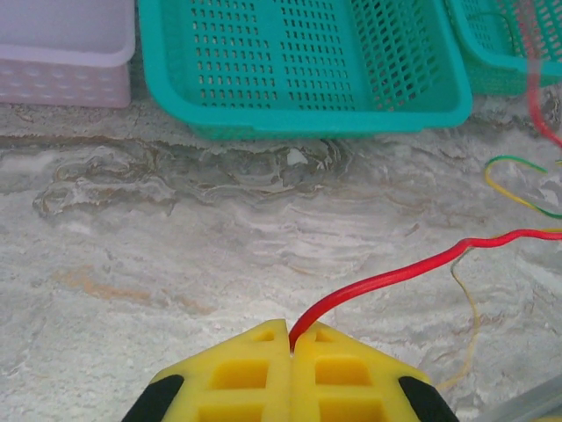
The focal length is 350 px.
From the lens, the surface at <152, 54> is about 210 millimetres away.
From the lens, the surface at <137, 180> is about 292 millimetres away.
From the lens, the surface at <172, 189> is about 299 millimetres away.
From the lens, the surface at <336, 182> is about 355 millimetres away.
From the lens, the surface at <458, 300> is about 369 millimetres away.
